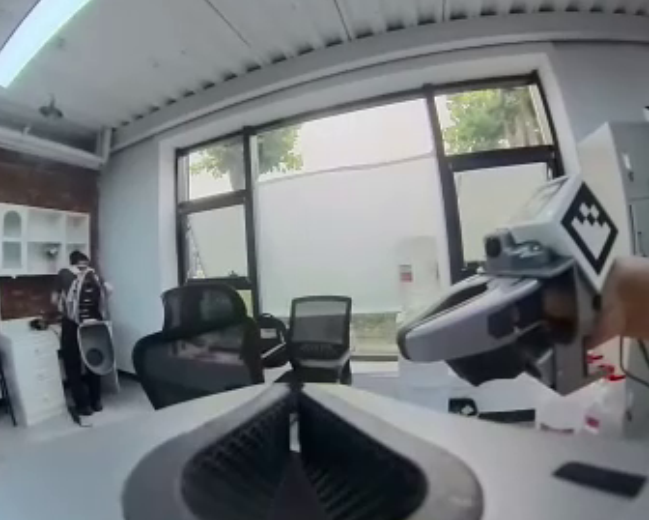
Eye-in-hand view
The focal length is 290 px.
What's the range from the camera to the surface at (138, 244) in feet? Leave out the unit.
8.9
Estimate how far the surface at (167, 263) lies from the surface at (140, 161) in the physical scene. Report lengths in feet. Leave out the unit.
4.0
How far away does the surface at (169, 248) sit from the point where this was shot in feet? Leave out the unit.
9.1
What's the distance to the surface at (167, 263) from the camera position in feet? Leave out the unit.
9.0
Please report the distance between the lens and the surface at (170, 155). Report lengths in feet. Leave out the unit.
9.1
